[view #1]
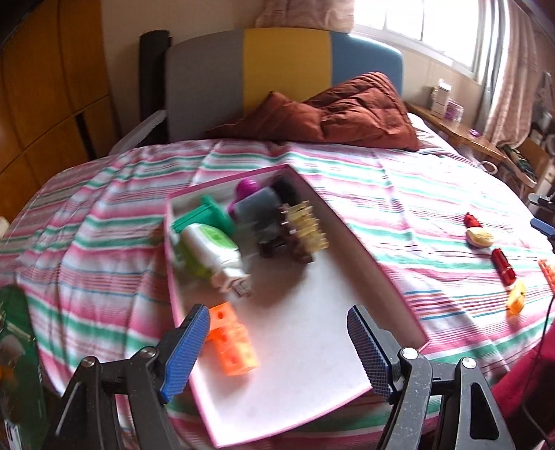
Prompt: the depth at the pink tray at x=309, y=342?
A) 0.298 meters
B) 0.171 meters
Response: B

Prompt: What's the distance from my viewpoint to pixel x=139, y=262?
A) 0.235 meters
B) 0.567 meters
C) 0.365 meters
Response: A

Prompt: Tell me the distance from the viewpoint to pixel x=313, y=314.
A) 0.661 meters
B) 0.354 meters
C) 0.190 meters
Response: C

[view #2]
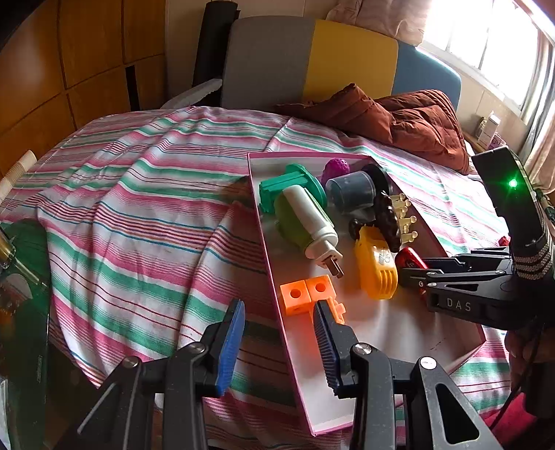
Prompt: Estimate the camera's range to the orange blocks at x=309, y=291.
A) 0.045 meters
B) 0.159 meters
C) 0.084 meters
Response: B

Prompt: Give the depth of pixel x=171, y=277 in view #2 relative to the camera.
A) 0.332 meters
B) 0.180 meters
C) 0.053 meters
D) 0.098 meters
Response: B

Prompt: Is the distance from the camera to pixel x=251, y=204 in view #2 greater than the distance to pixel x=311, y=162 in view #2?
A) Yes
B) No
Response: B

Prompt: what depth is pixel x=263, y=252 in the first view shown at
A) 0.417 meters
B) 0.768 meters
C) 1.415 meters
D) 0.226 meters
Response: D

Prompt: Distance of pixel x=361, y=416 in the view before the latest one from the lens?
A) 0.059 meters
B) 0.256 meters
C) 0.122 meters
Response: C

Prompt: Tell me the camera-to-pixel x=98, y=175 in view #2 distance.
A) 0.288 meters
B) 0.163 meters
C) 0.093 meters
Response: A

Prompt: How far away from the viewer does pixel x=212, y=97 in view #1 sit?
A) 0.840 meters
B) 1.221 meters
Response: A

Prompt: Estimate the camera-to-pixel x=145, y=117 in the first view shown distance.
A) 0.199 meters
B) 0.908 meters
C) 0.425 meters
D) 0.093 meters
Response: B

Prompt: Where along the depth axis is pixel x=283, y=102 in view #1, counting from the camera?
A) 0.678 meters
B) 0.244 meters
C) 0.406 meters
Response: C

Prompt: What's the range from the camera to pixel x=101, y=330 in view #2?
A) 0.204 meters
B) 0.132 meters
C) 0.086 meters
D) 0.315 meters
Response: B

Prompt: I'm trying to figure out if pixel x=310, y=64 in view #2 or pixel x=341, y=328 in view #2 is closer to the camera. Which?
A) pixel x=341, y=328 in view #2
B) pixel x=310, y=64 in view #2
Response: A

